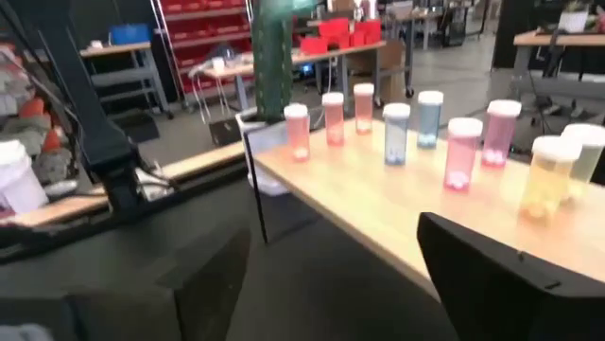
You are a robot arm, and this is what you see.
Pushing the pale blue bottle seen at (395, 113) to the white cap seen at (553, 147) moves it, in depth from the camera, closer
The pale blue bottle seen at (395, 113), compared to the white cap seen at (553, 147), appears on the left side in the image.
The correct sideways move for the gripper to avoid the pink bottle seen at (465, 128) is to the left.
